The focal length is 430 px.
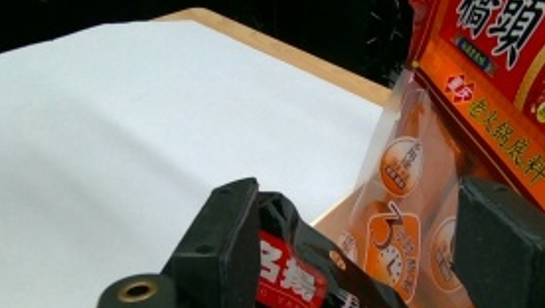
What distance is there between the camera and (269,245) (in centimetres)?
14.1

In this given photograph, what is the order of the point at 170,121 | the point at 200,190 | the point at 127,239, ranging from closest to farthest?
the point at 127,239 < the point at 200,190 < the point at 170,121

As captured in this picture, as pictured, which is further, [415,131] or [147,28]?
[147,28]

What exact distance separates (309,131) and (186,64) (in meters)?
0.211

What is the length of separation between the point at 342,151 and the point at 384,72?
63.75 inches

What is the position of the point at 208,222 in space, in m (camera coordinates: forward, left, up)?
(0.084, 0.012, -0.013)

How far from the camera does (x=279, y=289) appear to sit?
0.475ft

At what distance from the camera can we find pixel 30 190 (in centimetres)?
39.2

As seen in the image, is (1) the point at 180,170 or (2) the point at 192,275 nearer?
(2) the point at 192,275

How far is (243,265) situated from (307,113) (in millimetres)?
417

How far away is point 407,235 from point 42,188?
1.056 ft

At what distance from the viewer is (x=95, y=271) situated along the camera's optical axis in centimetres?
32.5

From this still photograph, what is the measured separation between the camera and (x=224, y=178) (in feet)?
1.331

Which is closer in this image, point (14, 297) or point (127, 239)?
point (14, 297)

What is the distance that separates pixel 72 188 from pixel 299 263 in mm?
313

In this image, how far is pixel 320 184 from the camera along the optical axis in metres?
0.400

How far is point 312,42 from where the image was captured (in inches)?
73.30

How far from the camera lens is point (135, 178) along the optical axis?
0.405 metres

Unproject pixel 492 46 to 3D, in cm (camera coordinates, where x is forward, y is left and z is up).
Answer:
(19.9, -10.6, 5.2)

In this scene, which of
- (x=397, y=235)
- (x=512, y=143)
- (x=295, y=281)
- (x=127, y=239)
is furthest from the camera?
(x=127, y=239)

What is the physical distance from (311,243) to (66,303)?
0.760ft

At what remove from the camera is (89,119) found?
0.479 m

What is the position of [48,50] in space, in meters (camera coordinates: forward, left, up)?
(0.599, 0.288, 0.133)
